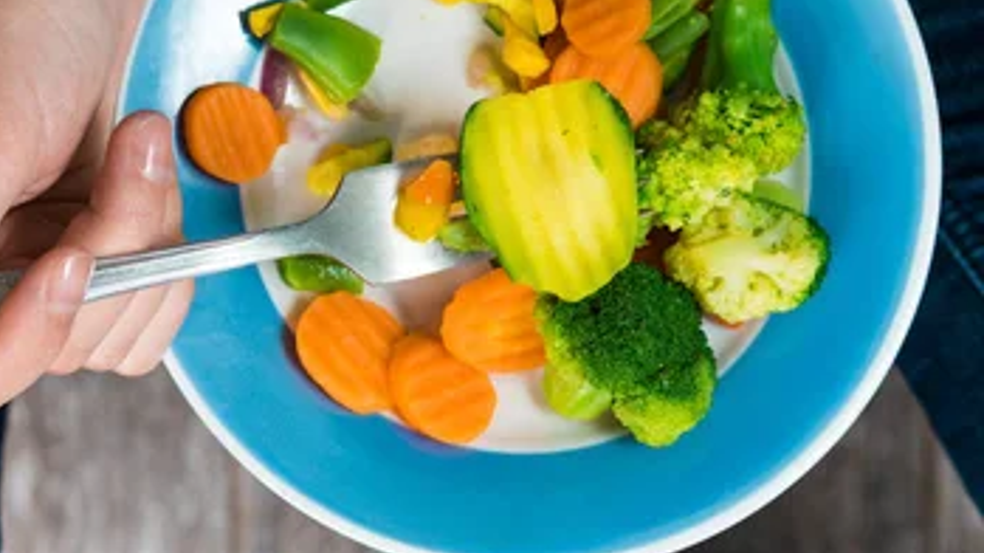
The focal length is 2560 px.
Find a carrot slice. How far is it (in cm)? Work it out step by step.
Location: (348, 351)
Edge pixels: (325, 294), (373, 410)
Span in the image = √((373 - 325)² + (410 - 294)²) = 126 px
Actual span ≈ 3.1 cm
Depth = focal length × actual span / span in the image = 2560 × 3.1 / 126 = 63.0 cm
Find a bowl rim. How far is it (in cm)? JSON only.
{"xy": [909, 286], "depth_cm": 61.7}
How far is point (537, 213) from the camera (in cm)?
59.1
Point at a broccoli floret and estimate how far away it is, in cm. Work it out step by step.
Location: (630, 356)
Edge pixels: (537, 308), (711, 396)
Span in the image = √((711 - 537)² + (396 - 308)²) = 195 px
Actual span ≈ 4.7 cm
Depth = focal length × actual span / span in the image = 2560 × 4.7 / 195 = 61.7 cm
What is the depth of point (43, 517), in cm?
87.4
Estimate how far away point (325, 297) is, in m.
0.636
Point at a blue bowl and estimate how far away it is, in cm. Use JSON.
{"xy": [847, 179], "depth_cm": 63.0}
